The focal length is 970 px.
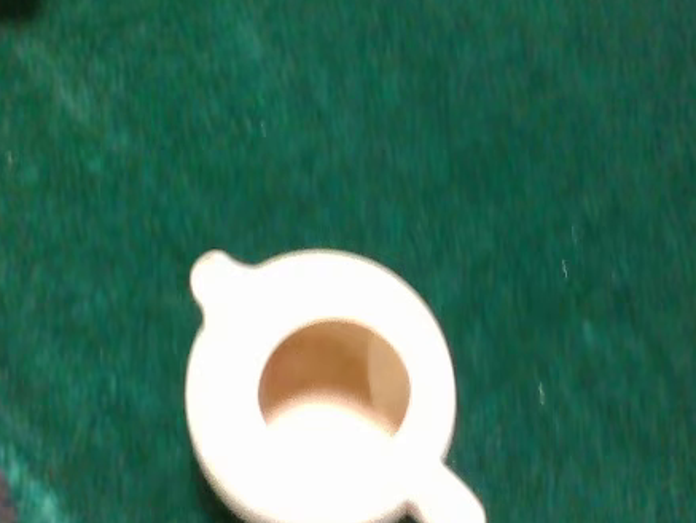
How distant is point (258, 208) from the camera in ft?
1.159

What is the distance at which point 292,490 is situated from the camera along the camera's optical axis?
283mm

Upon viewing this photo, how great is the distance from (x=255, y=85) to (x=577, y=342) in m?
0.155

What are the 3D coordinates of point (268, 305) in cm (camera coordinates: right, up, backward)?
(-2.4, -1.3, -29.7)

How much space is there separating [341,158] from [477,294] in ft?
0.236

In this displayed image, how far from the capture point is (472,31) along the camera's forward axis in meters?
0.381

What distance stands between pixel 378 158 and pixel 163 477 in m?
0.139

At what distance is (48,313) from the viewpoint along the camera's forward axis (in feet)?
1.096

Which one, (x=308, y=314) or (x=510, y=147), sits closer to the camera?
(x=308, y=314)

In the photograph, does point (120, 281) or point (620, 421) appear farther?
point (620, 421)

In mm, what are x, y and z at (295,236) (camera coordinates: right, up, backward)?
(-19, 9, -354)

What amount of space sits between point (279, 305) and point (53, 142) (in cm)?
10.9

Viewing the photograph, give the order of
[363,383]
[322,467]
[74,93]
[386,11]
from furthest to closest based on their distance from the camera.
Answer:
[386,11] > [74,93] > [363,383] > [322,467]

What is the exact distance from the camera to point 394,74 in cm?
37.2

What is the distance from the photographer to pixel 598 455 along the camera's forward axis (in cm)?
36.3

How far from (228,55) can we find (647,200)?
172 millimetres

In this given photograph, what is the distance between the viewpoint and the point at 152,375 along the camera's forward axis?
337 mm

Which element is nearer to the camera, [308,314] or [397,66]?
[308,314]

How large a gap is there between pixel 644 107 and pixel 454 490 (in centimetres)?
18.4

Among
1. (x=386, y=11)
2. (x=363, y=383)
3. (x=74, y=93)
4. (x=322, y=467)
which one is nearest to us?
(x=322, y=467)

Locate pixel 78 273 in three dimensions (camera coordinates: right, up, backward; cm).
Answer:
(-9.3, -0.4, -33.8)

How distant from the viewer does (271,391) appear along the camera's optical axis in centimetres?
31.8

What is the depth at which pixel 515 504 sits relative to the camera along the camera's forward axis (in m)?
0.354
